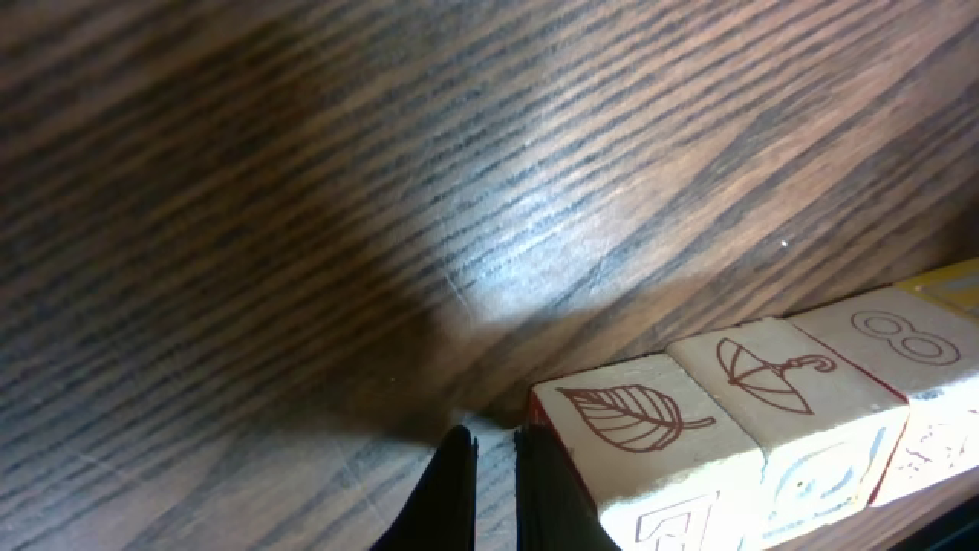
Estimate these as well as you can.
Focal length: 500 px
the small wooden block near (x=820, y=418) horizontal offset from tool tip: right by 59 millimeters
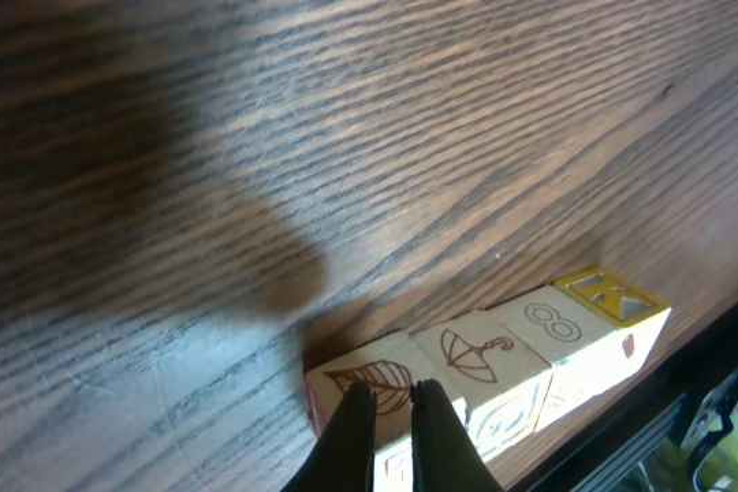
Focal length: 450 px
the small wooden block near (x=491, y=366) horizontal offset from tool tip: right by 29 millimeters
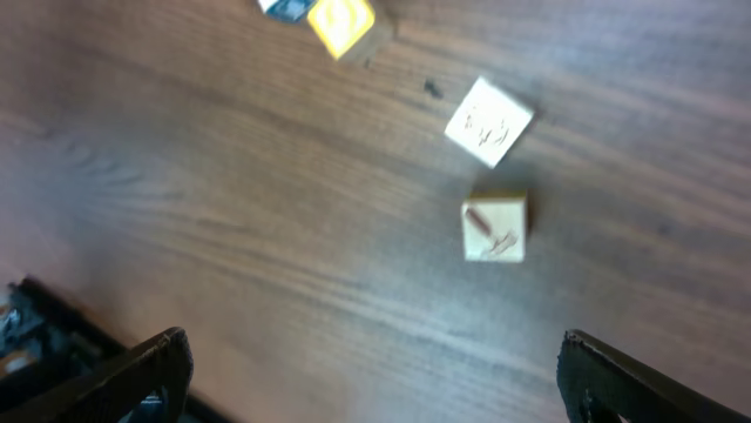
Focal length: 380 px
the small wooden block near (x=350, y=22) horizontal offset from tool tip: left by 12 millimeters
